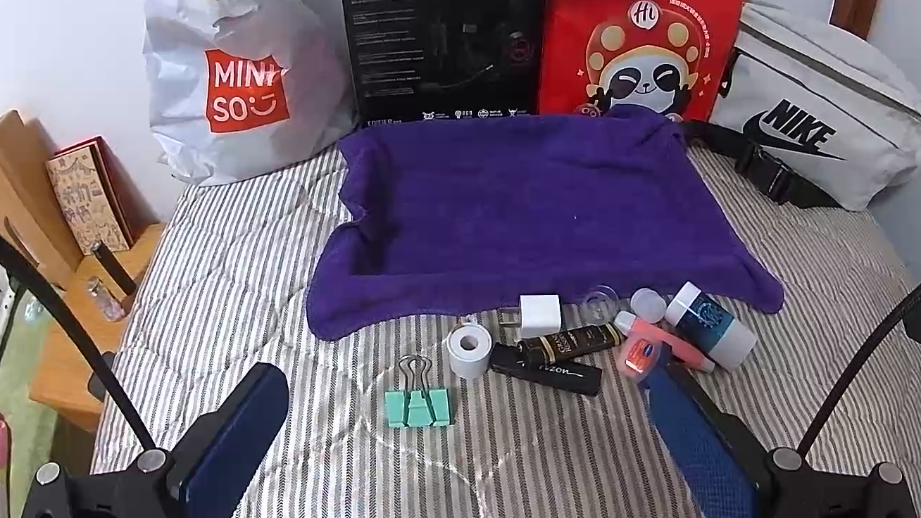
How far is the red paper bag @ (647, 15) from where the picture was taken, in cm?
Close to 39.1cm.
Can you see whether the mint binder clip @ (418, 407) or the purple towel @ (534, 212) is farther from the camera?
That's the purple towel.
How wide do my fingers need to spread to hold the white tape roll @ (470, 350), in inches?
That'd be about 1.1in.
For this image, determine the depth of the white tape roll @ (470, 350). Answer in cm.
Maybe 29.3cm.
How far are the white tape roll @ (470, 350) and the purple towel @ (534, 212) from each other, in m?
Estimated: 0.159m.
